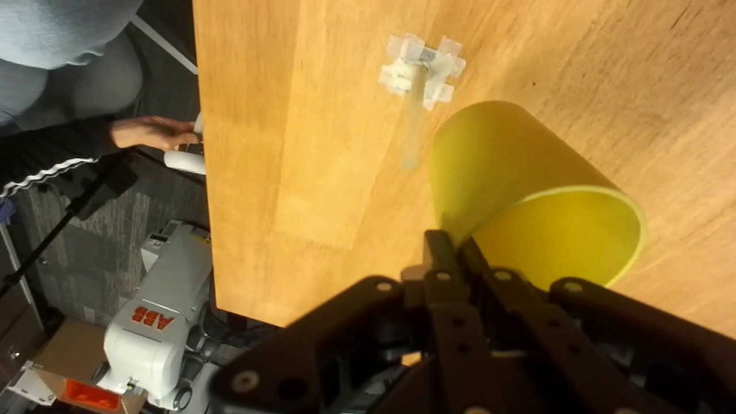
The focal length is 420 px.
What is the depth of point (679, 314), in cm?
38.2
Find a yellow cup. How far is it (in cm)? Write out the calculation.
Pixel: (555, 226)
Edge pixels: (437, 133), (614, 281)
Size in the image = √((614 − 437)² + (281 − 133)²) = 231 px
Real size ≈ 10.1 cm
Depth = focal length × real size / size in the image = 420 × 10.1 / 231 = 18.4 cm
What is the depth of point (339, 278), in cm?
45.6
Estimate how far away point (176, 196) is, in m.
1.658
